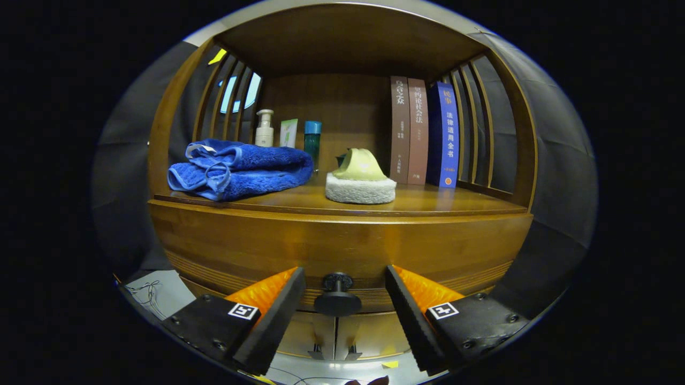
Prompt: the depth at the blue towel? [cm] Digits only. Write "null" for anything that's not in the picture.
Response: 15.9

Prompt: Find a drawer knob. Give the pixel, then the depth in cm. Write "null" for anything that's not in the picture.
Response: x=337, y=297, 10.2 centimetres

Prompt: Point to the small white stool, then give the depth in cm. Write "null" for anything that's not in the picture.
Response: null

